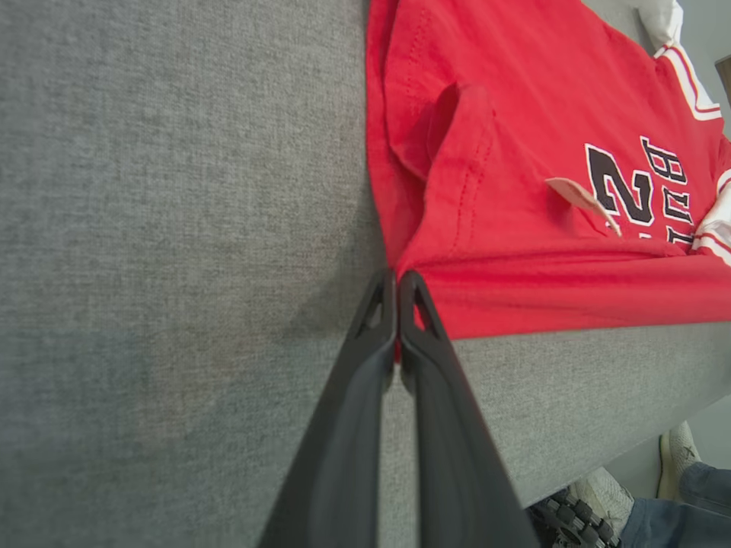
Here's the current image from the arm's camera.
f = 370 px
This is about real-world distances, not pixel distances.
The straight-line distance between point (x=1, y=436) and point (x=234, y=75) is 4.5 in.
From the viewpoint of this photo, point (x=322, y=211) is 5.1 in away.
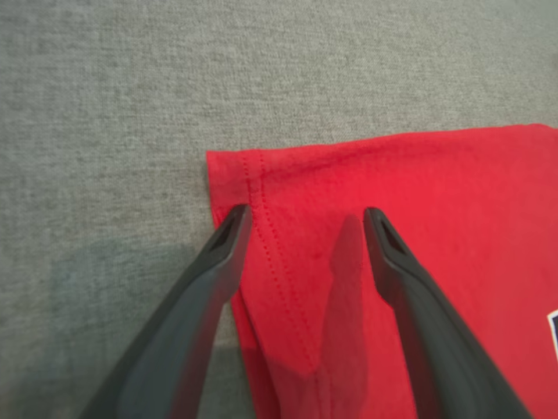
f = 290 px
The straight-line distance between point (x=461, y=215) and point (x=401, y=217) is 1.4 in.
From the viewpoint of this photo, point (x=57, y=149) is 3.2 in away.
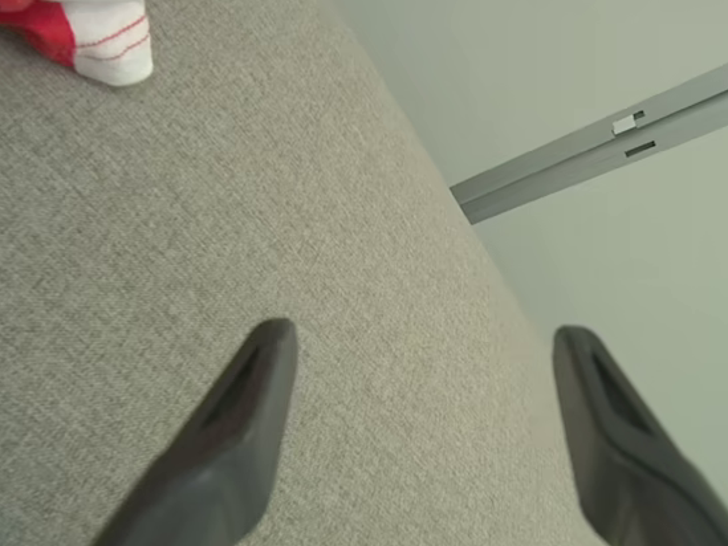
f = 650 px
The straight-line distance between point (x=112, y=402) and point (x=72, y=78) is 3.6 in.
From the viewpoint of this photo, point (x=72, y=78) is 7.3 in away.
